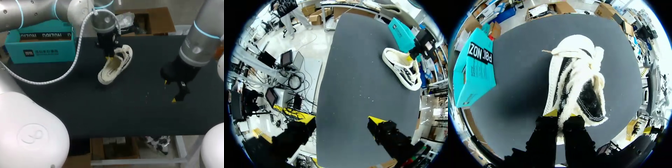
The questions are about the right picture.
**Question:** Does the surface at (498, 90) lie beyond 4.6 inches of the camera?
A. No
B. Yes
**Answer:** B. Yes

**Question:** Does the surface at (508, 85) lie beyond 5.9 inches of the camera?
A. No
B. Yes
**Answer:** B. Yes

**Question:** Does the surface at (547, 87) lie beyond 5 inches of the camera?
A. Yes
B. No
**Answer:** A. Yes

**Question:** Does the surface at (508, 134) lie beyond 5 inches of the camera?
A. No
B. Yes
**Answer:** B. Yes

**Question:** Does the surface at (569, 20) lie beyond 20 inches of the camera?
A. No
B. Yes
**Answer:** A. No

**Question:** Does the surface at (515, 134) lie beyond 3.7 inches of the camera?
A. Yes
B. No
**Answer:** A. Yes

